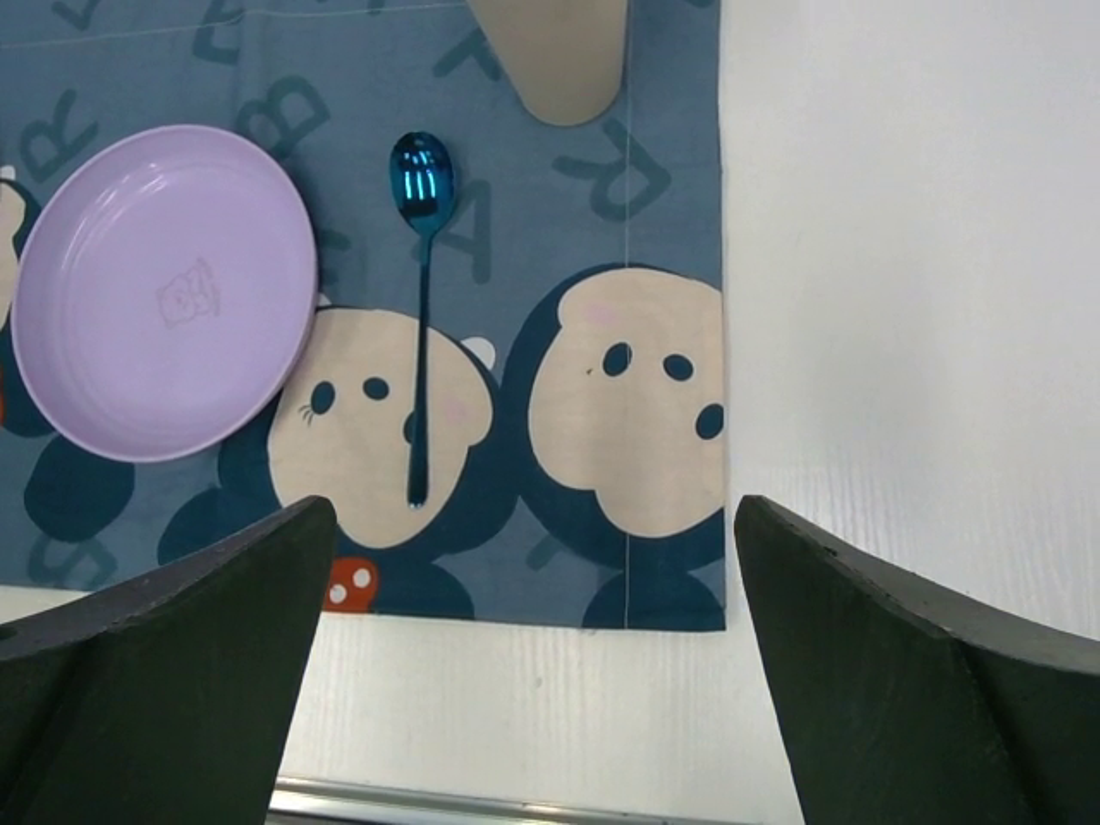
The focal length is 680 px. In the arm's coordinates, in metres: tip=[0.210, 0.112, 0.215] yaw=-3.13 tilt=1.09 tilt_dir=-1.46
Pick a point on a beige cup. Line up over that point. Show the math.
Beige cup: pixel (559, 50)
Going straight down, the gripper lands at: (612, 538)
Error right in the picture ≈ -0.014 m
Error up in the picture ≈ 0.221 m
Picture right, in the arm's axes = (cos(yaw), sin(yaw)) = (cos(-3.13), sin(-3.13)) = (-1.000, -0.012)
Picture up, in the arm's axes = (-sin(yaw), cos(yaw)) = (0.012, -1.000)
Move = error right × picture right + error up × picture up = -0.014 × (-1.000, -0.012) + 0.221 × (0.012, -1.000) = (0.017, -0.221) m
Goal = tip + move = (0.210, 0.112) + (0.017, -0.221) = (0.227, -0.109) m
Distance to move = √(0.017² + (-0.221)²) = 0.222 m
Already lined up (within 0.02 m)? 0.222 ≥ 0.02, so no
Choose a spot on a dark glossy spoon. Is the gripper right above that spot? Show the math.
Dark glossy spoon: pixel (421, 171)
Going straight down, the gripper lands at: (612, 538)
Error right in the picture ≈ -0.098 m
Error up in the picture ≈ 0.196 m
Picture right, in the arm's axes = (cos(yaw), sin(yaw)) = (cos(-3.13), sin(-3.13)) = (-1.000, -0.012)
Picture up, in the arm's axes = (-sin(yaw), cos(yaw)) = (0.012, -1.000)
Move = error right × picture right + error up × picture up = -0.098 × (-1.000, -0.012) + 0.196 × (0.012, -1.000) = (0.100, -0.195) m
Goal = tip + move = (0.210, 0.112) + (0.100, -0.195) = (0.310, -0.083) m
Distance to move = √(0.100² + (-0.195)²) = 0.219 m
Lined up (within 0.02 m)? 0.219 ≥ 0.02, so no
